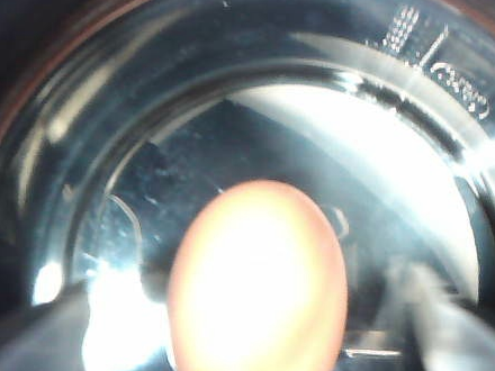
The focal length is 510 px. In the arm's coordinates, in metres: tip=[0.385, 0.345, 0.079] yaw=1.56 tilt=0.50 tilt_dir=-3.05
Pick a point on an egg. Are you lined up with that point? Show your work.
Egg: at (258, 300)
Going straight down, the gripper lands at: (258, 289)
Error right in the picture ≈ 0.002 m
Error up in the picture ≈ 0.000 m
Picture right, in the arm's axes = (cos(yaw), sin(yaw)) = (cos(1.56), sin(1.56)) = (0.011, 1.000)
Picture up, in the arm's axes = (-sin(yaw), cos(yaw)) = (-1.000, 0.011)
Move = error right × picture right + error up × picture up = 0.002 × (0.011, 1.000) + 0.000 × (-1.000, 0.011) = (0.000, 0.002) m
New position = tip + move = (0.385, 0.345) + (0.000, 0.002) = (0.385, 0.347) m
Length of the move = √(0.000² + 0.002²) = 0.002 m
Lined up (within 0.02 m)? 0.002 < 0.02, so yes
